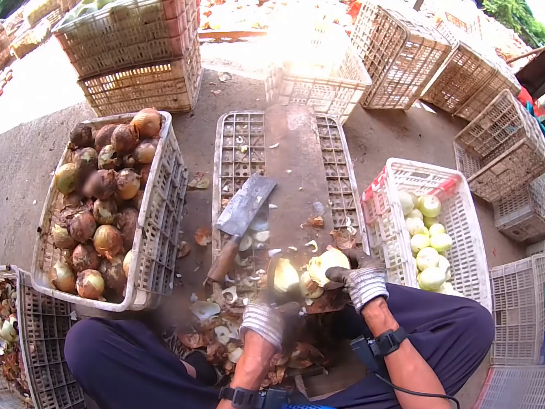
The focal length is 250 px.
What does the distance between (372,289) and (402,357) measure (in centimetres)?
12.8

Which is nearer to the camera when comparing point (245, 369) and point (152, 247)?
point (245, 369)

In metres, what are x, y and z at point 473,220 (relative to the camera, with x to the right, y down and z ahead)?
(0.660, 0.035, 0.626)

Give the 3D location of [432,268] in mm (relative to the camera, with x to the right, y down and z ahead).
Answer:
(489, 187, 634)

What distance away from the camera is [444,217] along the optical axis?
2.575ft

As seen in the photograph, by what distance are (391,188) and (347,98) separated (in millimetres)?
432

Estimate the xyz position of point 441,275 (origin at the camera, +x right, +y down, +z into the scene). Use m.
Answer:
(0.523, 0.208, 0.625)

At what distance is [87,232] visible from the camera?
1.590ft

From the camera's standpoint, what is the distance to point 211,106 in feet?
3.342

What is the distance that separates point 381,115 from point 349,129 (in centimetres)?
23.5

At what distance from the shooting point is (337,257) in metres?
0.444

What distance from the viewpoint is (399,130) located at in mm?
1114

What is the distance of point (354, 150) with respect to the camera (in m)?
1.027

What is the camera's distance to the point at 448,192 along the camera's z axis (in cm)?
75.0

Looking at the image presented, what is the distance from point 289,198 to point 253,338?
301mm

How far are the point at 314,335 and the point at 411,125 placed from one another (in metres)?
1.128

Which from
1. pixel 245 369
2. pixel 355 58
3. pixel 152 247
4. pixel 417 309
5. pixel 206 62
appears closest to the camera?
pixel 245 369

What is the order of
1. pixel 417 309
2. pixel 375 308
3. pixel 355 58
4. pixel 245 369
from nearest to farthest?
1. pixel 245 369
2. pixel 375 308
3. pixel 417 309
4. pixel 355 58

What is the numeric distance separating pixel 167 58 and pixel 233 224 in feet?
2.247

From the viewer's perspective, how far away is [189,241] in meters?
0.763

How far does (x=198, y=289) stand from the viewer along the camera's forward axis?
27.60 inches

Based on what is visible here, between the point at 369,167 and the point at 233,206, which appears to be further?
the point at 369,167

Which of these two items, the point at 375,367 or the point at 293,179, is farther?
the point at 293,179
